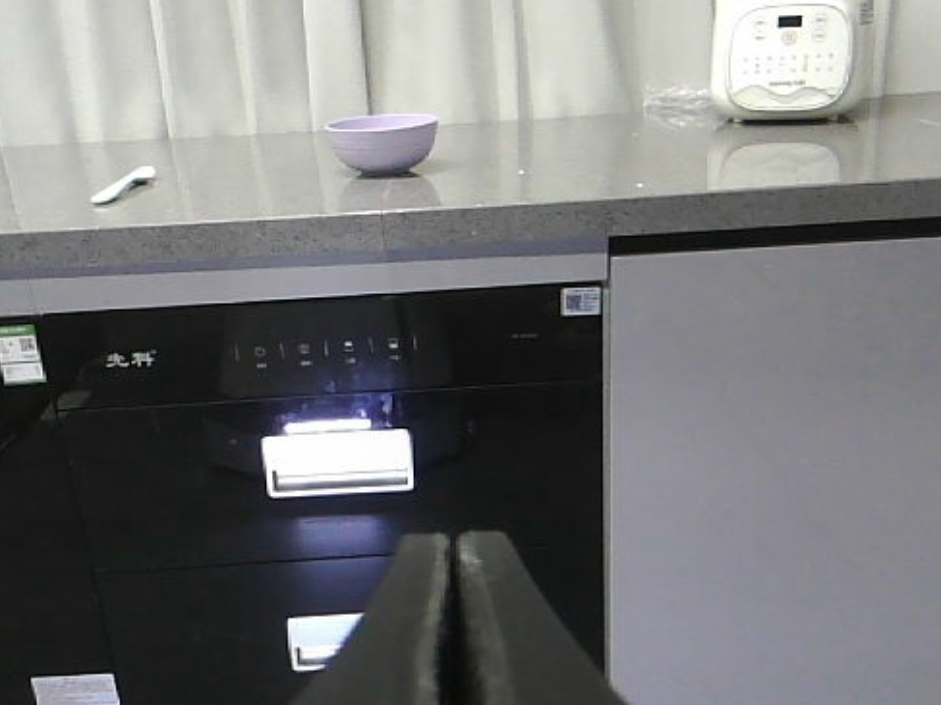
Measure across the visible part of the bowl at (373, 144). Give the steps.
Physical size ≈ 11.1 cm
Opposite edges: (333, 144), (431, 144)
Size in the image = 431 - 333 = 98 px
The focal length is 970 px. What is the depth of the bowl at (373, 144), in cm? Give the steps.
Distance from the camera = focal length × physical size / size in the image = 970 × 11.1 / 98 = 109.9 cm
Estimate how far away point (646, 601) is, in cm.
114.3
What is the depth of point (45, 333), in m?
1.008
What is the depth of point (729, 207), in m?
0.945
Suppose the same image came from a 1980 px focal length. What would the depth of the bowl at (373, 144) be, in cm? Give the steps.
Distance from the camera = focal length × physical size / size in the image = 1980 × 11.1 / 98 = 224.3 cm
